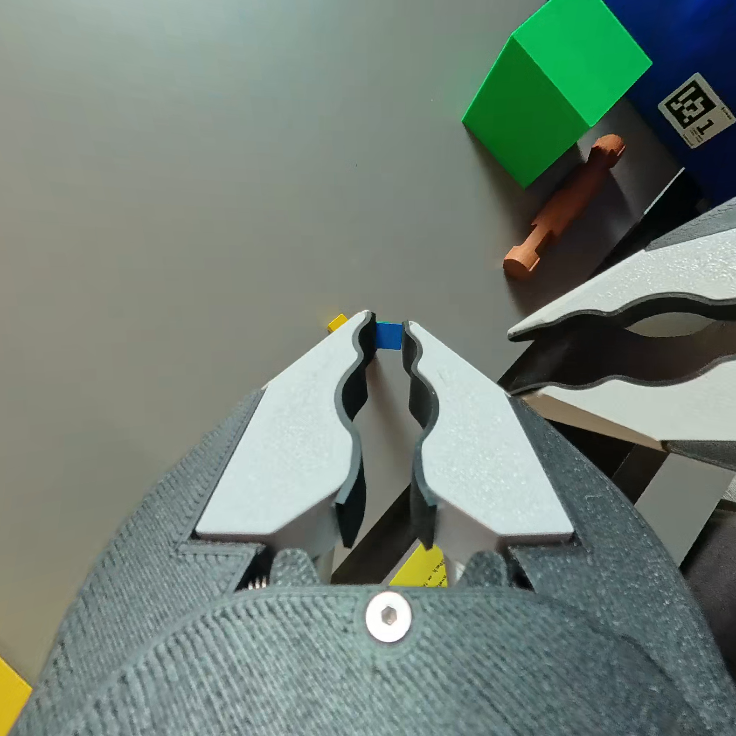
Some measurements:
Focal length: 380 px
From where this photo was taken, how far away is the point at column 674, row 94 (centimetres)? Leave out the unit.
23.3
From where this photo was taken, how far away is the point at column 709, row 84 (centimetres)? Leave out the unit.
21.6
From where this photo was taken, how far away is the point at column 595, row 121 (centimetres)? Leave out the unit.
18.1
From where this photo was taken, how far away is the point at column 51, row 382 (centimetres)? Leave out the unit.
19.0
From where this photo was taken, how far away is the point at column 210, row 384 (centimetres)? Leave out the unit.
20.1
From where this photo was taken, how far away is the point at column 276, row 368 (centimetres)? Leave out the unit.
20.7
